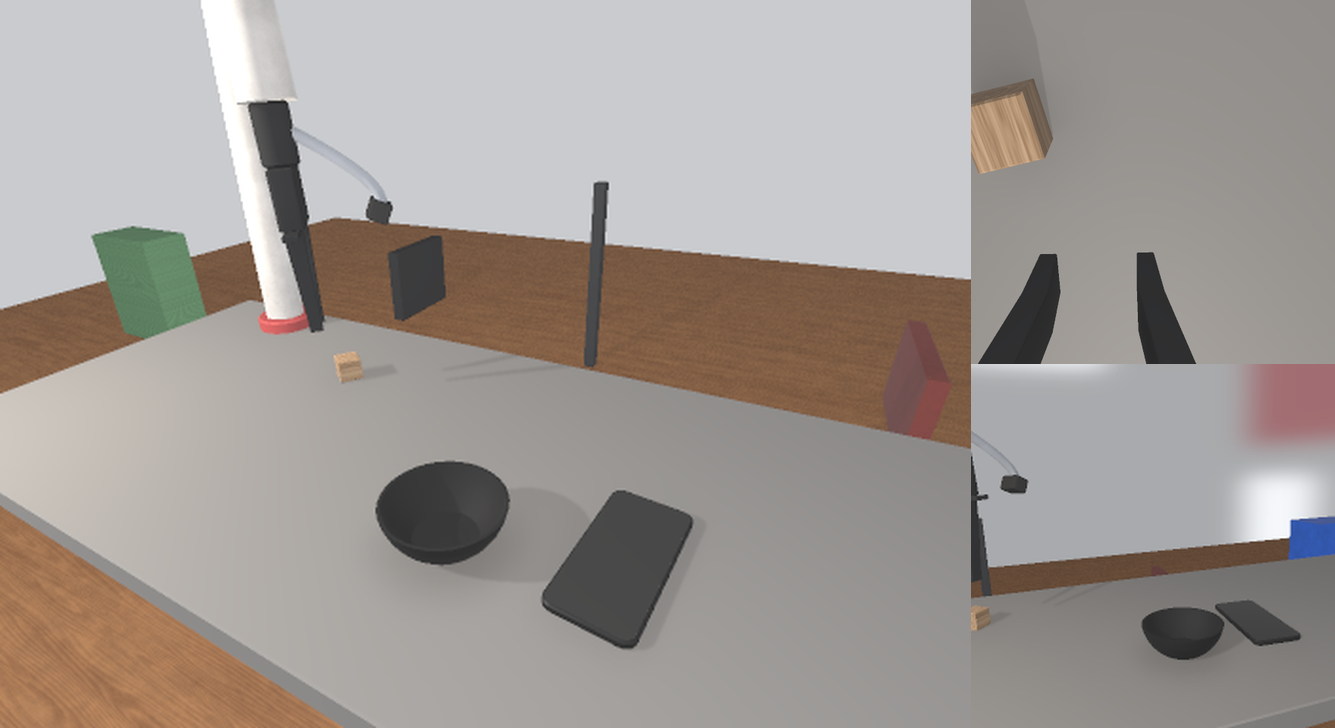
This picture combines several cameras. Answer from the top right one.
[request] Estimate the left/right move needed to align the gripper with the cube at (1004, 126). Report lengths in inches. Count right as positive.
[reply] -1.6
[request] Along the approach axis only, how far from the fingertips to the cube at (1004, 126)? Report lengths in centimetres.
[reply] 6.6
